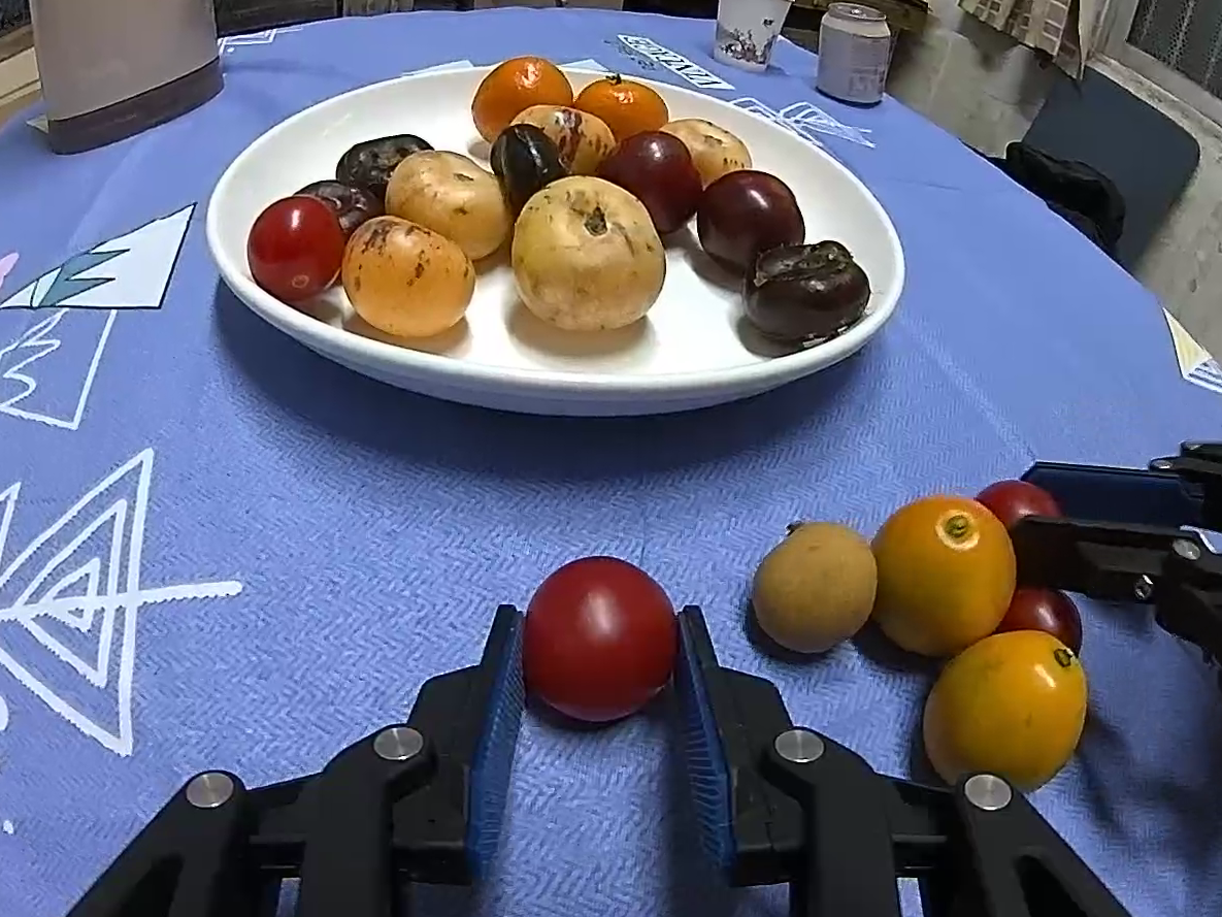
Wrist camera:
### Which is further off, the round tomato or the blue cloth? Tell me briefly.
The blue cloth, I'd say.

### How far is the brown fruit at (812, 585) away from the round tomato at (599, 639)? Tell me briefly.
0.048 meters

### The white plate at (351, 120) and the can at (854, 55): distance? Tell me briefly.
Approximately 0.442 meters.

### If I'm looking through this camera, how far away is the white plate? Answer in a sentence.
I'd say 0.248 meters.

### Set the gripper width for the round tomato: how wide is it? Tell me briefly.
0.028 meters or so.

